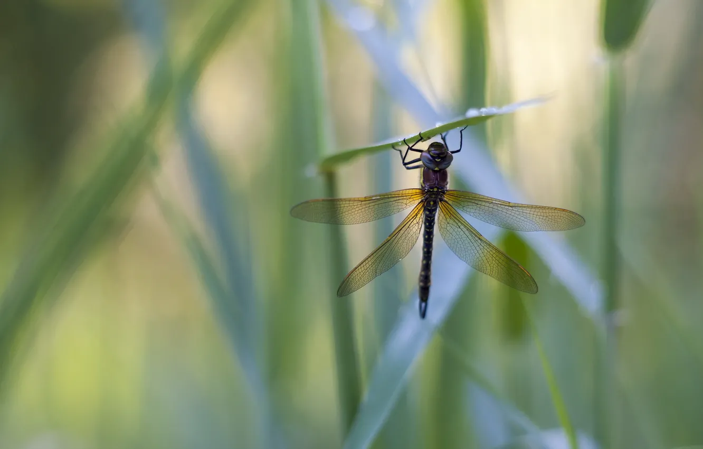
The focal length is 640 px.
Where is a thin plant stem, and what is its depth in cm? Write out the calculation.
Pixel: (343, 328)
Edge pixels: (330, 172), (347, 432)
Size in pixels = sqrt((347 - 330)^2 + (432 - 172)^2) = 261 px
Actual size: about 6.9 cm
Depth = focal length * actual size / size in pixels = 640 * 6.9 / 261 = 16.9 cm
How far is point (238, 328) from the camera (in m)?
0.204
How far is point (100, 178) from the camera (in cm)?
15.6
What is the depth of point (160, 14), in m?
0.205
